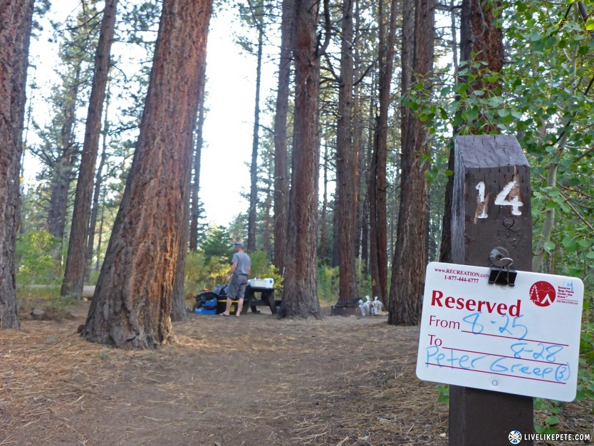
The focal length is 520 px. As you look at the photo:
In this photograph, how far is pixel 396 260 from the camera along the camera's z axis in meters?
10.3

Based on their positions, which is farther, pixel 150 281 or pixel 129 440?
pixel 150 281

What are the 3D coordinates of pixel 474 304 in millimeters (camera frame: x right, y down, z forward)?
(610, 278, 1785)

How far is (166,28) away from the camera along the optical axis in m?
6.96

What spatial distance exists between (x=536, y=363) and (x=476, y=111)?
5.04ft

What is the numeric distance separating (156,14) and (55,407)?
1224 cm

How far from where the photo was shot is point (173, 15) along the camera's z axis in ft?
22.9

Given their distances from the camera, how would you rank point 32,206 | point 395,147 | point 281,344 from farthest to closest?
point 32,206
point 395,147
point 281,344

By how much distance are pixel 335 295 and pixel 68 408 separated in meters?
22.7

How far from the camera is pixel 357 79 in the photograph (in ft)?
78.5

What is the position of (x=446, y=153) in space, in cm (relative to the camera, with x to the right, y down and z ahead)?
(118, -55, 408)

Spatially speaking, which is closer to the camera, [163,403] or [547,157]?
[547,157]

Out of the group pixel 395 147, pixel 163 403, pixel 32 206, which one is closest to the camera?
pixel 163 403

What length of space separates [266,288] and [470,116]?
11.1 m

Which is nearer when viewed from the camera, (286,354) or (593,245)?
(593,245)

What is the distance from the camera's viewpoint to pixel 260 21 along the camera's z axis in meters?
21.4

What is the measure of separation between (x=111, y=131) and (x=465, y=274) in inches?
509

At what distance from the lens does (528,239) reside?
1.79 m

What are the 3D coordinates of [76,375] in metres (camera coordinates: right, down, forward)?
(-2.12, 1.46, 4.99)

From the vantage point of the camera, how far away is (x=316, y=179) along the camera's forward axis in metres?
11.9

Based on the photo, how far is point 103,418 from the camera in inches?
163

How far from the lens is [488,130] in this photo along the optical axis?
9.82ft

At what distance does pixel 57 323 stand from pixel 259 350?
138 inches
